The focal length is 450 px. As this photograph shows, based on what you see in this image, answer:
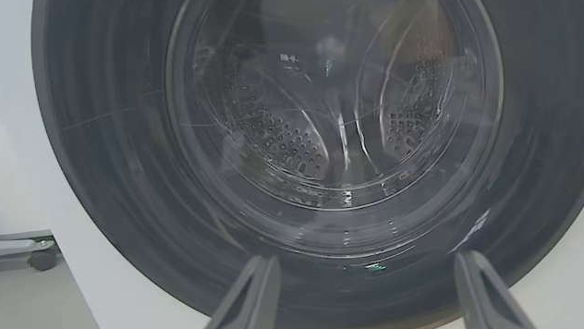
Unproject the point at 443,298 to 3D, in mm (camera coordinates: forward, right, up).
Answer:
(435, 152, -135)

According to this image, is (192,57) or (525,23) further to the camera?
(192,57)

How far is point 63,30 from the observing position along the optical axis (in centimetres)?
38.8

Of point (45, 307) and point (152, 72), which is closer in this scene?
point (152, 72)

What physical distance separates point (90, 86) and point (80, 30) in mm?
43

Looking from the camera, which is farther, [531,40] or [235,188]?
[235,188]

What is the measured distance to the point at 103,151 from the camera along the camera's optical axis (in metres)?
0.426

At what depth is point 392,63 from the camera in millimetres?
449

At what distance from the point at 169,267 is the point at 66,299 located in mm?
754

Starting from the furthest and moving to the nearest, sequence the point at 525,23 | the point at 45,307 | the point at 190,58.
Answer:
the point at 45,307 → the point at 190,58 → the point at 525,23

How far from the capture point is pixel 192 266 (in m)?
0.460

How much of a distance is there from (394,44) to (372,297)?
0.250m

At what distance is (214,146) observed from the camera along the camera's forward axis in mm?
469

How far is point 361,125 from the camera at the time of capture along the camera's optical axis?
479 millimetres

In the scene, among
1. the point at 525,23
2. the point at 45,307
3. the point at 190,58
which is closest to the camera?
the point at 525,23

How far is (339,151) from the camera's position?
1.607ft

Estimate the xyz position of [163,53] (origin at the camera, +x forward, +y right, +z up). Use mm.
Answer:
(417, -107, 93)

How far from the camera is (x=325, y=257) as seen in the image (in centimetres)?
47.0

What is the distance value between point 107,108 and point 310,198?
212 mm

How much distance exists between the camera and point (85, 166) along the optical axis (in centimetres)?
42.6

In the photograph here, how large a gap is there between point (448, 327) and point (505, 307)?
0.466 meters

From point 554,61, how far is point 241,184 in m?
0.315

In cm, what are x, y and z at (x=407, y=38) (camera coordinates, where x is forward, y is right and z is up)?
(43.1, 11.0, 11.8)
